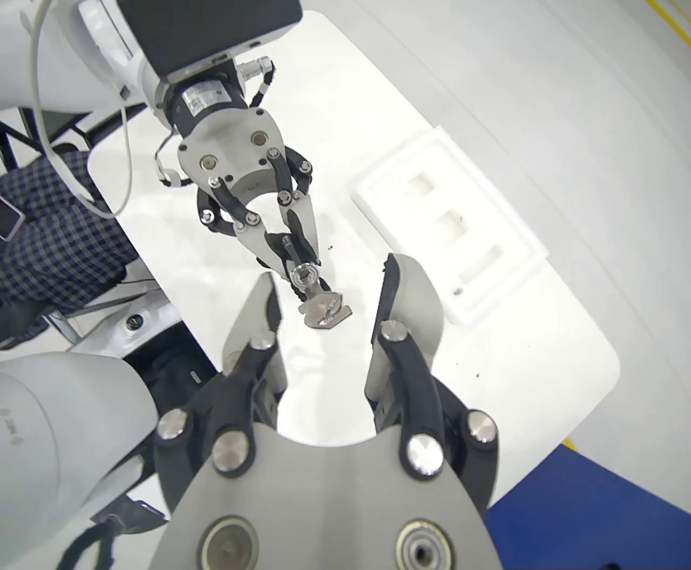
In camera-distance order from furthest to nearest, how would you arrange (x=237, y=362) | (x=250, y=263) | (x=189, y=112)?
1. (x=250, y=263)
2. (x=189, y=112)
3. (x=237, y=362)

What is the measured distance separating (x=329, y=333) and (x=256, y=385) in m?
0.39

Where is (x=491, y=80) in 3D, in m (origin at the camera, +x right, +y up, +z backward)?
(0.745, 0.937, -1.182)

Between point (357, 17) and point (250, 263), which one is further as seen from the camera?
point (357, 17)

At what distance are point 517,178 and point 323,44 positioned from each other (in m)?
1.04

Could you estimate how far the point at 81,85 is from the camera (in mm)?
209

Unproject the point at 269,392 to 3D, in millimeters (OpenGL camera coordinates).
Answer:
(-22, -38, -81)

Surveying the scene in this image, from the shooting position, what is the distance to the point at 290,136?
1.621 ft

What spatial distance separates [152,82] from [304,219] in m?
0.15

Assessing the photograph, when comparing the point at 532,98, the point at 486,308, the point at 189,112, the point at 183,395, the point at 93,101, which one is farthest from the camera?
the point at 532,98

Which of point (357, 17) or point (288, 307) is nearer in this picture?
point (288, 307)

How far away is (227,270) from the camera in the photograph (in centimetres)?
46.4

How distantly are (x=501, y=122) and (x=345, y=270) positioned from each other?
123.2cm

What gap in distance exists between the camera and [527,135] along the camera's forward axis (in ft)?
3.76

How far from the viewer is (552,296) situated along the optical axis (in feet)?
1.51

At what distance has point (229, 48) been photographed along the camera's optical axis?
10.3 centimetres

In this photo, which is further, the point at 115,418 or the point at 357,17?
the point at 357,17

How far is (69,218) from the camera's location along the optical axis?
520 mm

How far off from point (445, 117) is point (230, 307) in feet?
4.09

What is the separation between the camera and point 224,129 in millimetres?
180

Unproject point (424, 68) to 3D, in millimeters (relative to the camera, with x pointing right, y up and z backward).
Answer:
(411, 982, -1186)

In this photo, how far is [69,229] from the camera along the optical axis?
51.0cm

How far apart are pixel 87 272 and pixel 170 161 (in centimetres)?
32.6
